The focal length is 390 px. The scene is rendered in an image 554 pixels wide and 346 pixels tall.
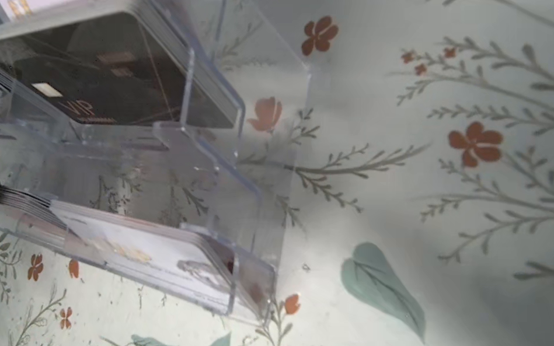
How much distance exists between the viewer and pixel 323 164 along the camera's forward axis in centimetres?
16.6

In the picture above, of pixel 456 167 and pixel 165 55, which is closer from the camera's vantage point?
pixel 165 55

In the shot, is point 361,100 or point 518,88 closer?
point 518,88

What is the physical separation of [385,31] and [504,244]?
8.3cm

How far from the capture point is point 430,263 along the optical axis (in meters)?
0.144

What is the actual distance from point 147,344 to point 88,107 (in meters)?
0.109

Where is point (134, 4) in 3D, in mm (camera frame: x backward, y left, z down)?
(-91, 36, -39)

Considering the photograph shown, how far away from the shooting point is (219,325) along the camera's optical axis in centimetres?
16.9

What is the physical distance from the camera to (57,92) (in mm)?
136

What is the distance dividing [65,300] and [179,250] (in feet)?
0.426

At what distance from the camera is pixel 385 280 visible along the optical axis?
0.486 ft

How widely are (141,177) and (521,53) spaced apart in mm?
168

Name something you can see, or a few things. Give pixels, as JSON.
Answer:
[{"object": "clear rack", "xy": [269, 157]}]

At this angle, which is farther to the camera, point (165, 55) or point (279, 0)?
point (279, 0)

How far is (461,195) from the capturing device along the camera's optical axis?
0.475 feet

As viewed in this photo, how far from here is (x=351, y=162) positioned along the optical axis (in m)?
0.162

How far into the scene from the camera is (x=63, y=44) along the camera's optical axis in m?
0.106

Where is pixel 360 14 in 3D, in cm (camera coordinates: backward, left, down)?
(-17.3, -3.3, -6.2)
